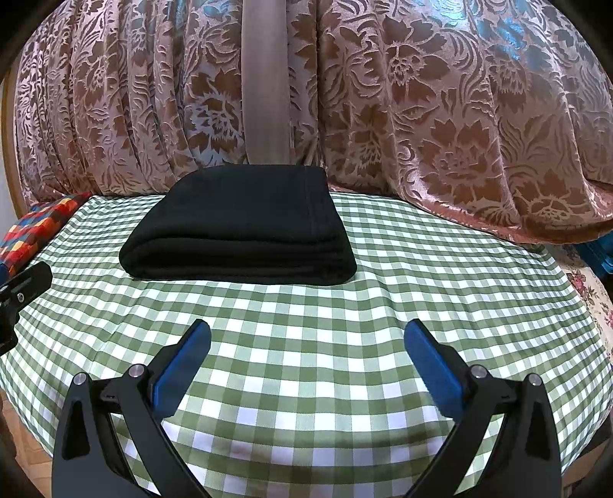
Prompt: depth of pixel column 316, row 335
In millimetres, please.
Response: It's roughly 211 millimetres from the lens.

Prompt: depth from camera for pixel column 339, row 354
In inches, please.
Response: 7.7 inches or so.

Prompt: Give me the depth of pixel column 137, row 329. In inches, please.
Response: About 7.5 inches from the camera.

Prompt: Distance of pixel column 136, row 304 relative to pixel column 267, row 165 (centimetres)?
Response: Roughly 29.1 centimetres in a straight line.

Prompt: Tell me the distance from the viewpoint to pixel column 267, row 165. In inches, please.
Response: Roughly 14.6 inches.

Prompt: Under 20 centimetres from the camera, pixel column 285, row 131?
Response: Nope.

